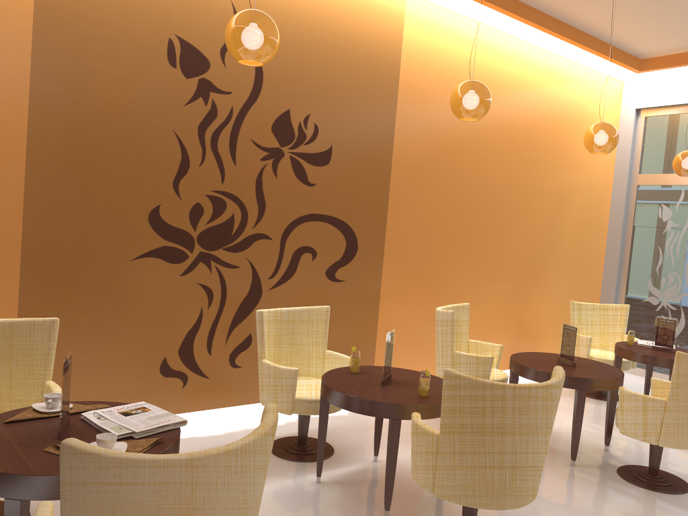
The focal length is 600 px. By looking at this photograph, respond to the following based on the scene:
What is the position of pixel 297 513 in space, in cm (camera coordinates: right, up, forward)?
(-26, -146, 340)

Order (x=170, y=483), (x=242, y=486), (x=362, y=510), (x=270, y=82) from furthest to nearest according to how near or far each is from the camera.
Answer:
1. (x=270, y=82)
2. (x=362, y=510)
3. (x=242, y=486)
4. (x=170, y=483)

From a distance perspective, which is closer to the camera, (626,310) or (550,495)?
(550,495)

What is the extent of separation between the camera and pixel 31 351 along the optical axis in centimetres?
330

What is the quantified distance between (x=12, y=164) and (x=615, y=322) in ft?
20.4

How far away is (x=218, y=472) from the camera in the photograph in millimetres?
1735

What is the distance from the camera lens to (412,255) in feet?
19.5

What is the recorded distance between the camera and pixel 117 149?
4137 mm

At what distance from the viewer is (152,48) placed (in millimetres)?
4210

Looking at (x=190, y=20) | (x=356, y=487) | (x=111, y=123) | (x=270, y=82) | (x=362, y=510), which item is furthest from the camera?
(x=270, y=82)

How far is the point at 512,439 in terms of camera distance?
2834 millimetres

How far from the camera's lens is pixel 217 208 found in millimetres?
4631

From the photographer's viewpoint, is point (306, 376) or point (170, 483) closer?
point (170, 483)

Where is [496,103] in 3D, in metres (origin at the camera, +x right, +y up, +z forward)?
(1.66, 1.69, 6.49)

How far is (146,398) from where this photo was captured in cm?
443

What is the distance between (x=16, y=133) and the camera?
3.75m

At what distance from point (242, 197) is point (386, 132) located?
1.63 metres

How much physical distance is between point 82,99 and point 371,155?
2525 mm

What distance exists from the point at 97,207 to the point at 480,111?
109 inches

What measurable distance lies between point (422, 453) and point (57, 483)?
170cm

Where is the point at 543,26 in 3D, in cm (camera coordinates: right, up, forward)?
(207, 239, 616)

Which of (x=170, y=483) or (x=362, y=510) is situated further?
(x=362, y=510)

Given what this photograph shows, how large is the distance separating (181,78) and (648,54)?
18.8 feet
